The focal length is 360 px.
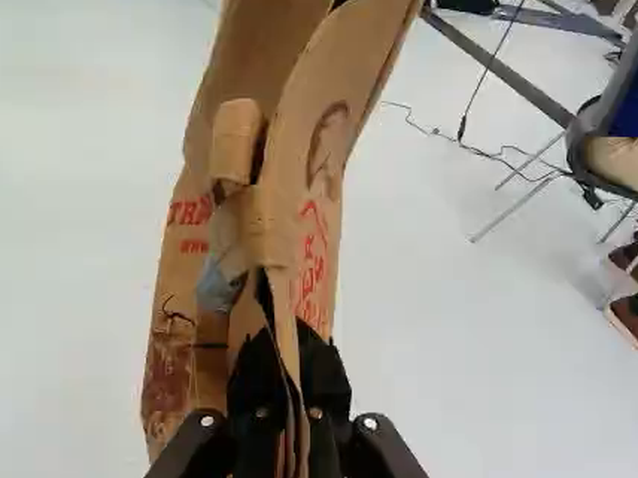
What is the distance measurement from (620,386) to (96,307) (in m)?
1.74

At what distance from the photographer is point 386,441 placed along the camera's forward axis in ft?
0.38

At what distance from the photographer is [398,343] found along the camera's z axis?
115.9 cm

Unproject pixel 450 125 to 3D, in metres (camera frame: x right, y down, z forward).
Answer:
(0.811, -0.699, 2.368)

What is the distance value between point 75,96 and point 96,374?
1.53 meters

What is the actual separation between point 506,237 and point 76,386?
1734 mm

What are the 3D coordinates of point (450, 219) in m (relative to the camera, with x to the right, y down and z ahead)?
(0.592, -0.084, 1.691)

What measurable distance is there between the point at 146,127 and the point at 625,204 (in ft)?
8.44

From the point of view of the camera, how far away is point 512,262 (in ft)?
5.15

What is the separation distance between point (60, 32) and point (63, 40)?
0.14m

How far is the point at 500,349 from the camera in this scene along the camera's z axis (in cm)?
123.7

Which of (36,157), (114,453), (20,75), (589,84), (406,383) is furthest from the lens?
(589,84)

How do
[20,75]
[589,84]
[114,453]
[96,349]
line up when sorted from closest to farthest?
[114,453]
[96,349]
[20,75]
[589,84]

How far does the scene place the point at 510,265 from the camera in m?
1.55

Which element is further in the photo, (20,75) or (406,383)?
(20,75)

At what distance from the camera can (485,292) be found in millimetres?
1414

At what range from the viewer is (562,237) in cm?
178.7

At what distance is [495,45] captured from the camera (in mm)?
3858

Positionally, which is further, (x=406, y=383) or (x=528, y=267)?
(x=528, y=267)

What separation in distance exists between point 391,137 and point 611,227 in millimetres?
1202

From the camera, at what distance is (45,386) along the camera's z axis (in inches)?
32.20

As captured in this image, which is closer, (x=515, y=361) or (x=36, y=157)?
(x=515, y=361)

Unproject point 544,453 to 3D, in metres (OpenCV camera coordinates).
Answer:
(0.641, 0.612, 1.012)
